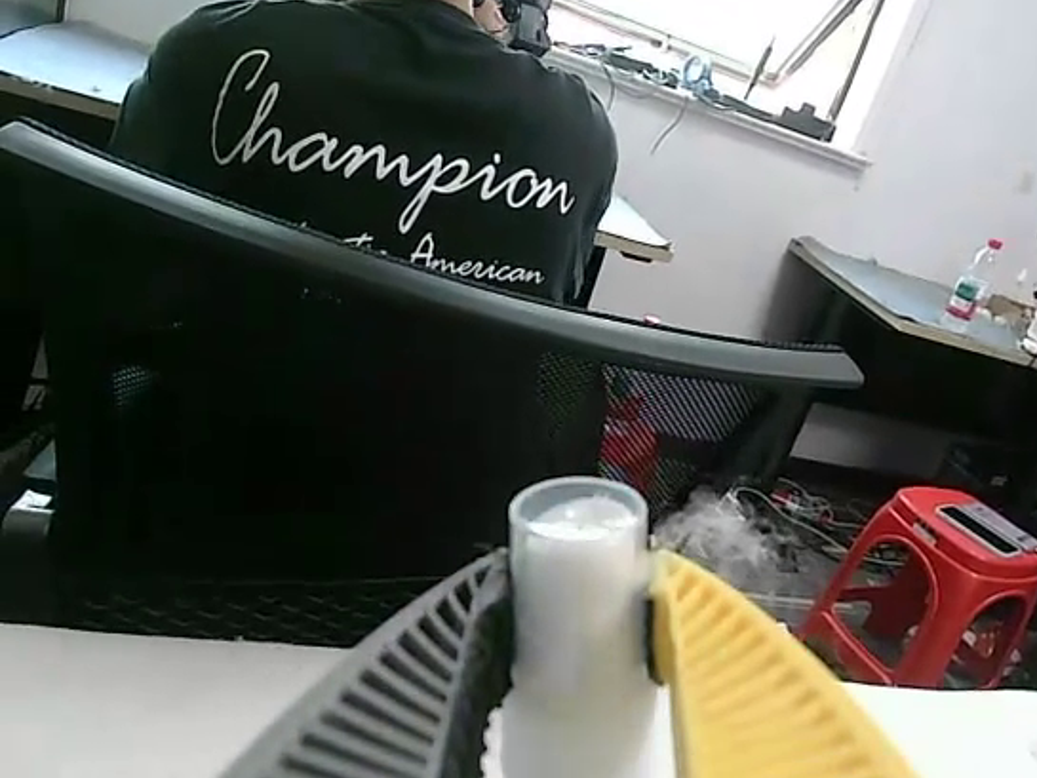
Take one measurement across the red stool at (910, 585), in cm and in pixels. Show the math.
Real span ≈ 33.0 cm
Endpoints: (853, 548), (1013, 652)
Span in the image = √((1013 - 853)² + (652 - 548)²) = 191 px
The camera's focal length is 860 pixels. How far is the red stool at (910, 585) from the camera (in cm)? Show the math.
Distance = focal length × real span / span in the image = 860 × 33.0 / 191 = 148.6 cm
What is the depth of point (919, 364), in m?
2.340
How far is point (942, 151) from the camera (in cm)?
232.1
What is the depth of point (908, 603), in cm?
168.9
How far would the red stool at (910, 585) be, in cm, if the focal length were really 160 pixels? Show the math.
Distance = focal length × real span / span in the image = 160 × 33.0 / 191 = 27.6 cm
